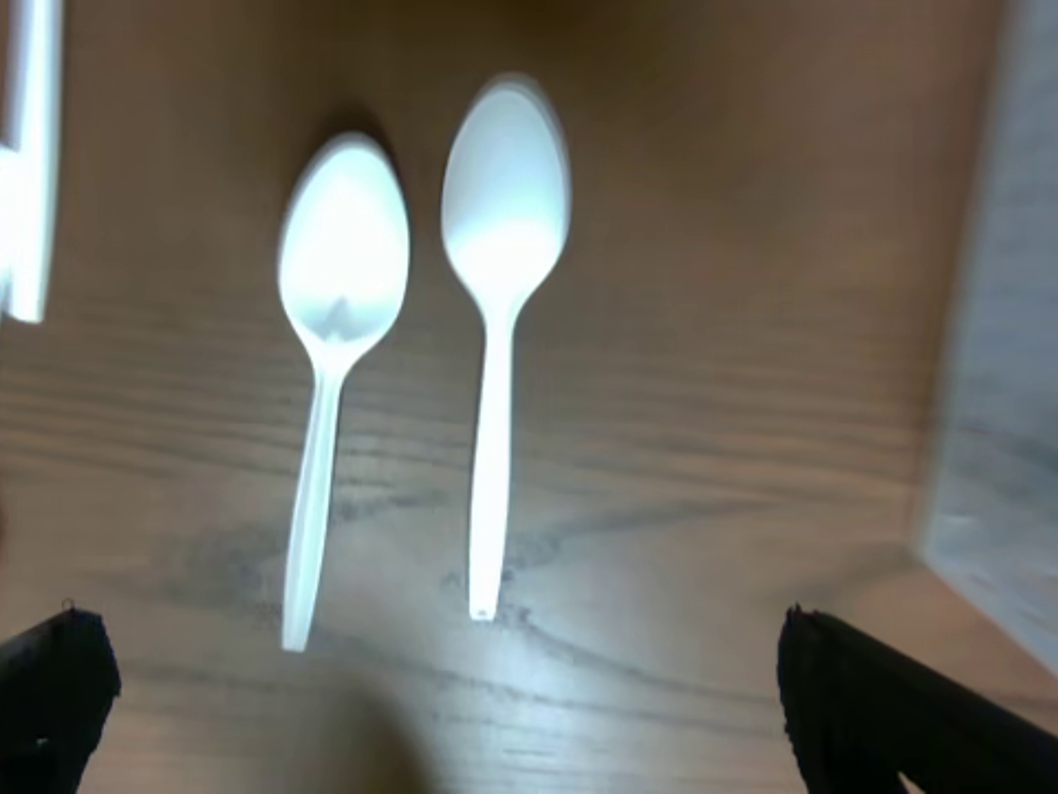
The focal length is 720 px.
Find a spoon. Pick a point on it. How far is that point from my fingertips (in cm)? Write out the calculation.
Where the fingertips would meet: at (429, 651), depth ≈ 9.5 cm
Spoon: at (508, 166), depth ≈ 21.0 cm
Forward = object depth - fingertip depth = 21.0 - 9.5 = 11.5 cm
Right of the fingertips ≈ 2.2 cm
Down from the fingertips ≈ -10.2 cm
Straight-line distance = √(forward² + right² + down²) = √(11.5² + 2.2² + (-10.2)²) = 15.5 cm
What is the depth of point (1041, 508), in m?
0.236
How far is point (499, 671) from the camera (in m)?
0.252
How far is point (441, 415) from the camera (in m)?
0.231
